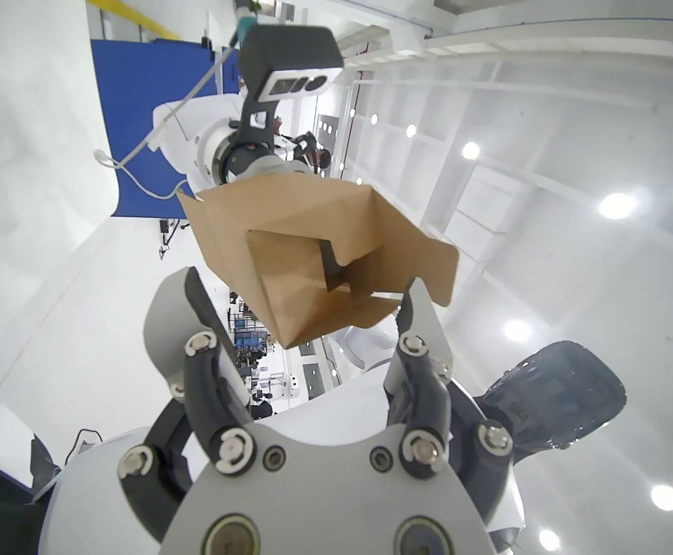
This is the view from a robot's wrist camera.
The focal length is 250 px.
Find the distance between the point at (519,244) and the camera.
~427 cm

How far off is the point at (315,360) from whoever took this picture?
~758 cm

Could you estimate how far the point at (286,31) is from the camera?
~15 cm

